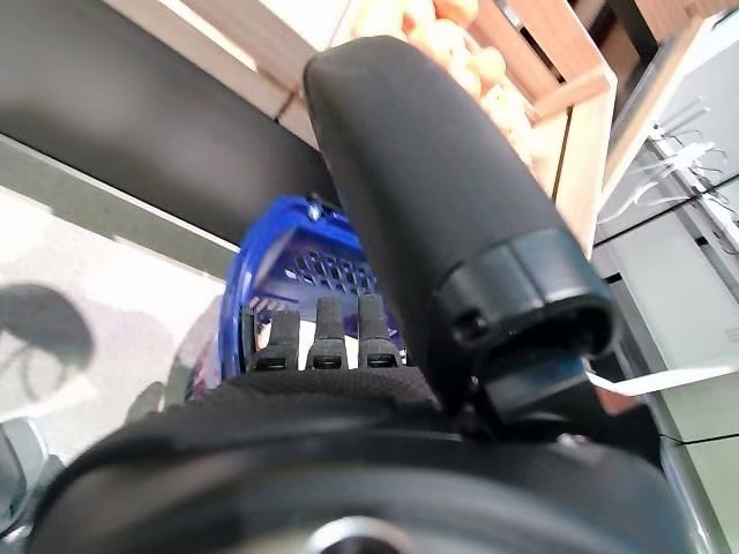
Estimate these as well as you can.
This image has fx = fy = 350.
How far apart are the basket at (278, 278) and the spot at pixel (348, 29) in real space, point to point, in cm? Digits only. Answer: 28.1
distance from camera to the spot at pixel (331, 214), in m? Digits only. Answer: 0.403
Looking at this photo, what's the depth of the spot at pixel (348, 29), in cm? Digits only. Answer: 28.4
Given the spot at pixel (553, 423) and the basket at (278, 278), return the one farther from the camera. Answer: basket at (278, 278)
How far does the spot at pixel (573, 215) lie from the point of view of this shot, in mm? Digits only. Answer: 484
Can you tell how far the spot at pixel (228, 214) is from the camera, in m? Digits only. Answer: 0.572
